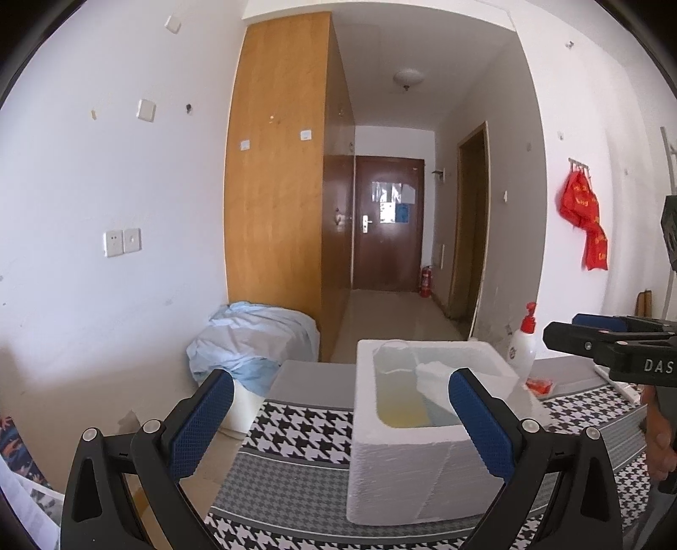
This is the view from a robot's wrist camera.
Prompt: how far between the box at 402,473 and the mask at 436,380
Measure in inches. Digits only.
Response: 4.4

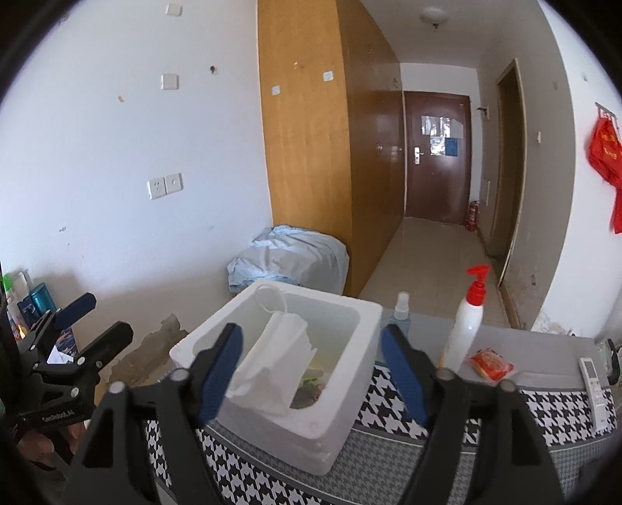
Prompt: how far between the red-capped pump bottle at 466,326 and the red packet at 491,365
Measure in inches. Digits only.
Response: 5.4

